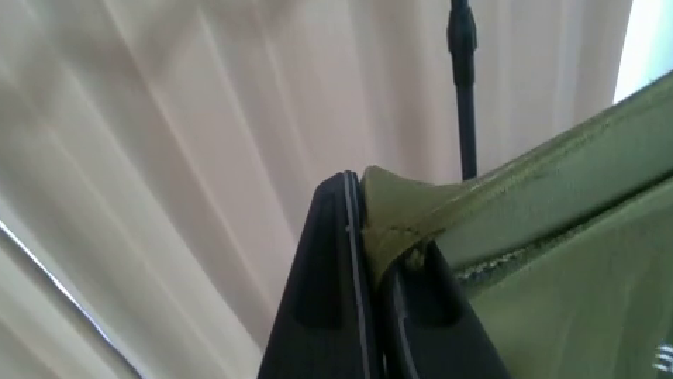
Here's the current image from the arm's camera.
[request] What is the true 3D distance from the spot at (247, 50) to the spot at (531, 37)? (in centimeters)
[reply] around 63.7cm
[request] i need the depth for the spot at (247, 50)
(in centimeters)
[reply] around 71.5cm
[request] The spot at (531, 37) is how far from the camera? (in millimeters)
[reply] around 1008mm
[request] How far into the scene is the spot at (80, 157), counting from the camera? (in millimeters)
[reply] around 661mm
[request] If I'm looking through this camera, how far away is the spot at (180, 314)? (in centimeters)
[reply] around 87.5cm
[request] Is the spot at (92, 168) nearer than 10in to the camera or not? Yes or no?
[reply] no
